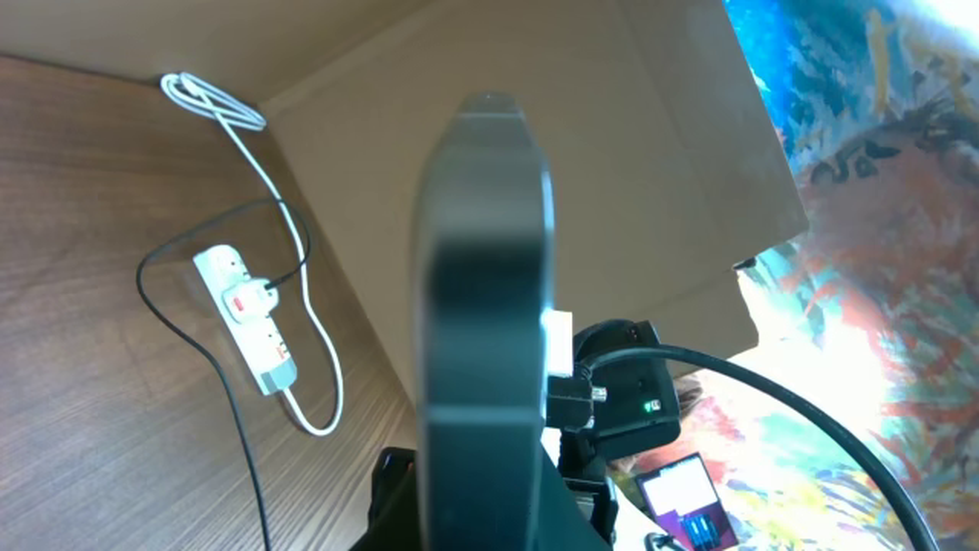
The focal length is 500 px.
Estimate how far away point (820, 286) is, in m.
2.092
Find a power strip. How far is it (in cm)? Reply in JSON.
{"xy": [219, 262], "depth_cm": 62.3}
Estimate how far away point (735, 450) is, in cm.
232.8
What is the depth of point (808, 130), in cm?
198.5
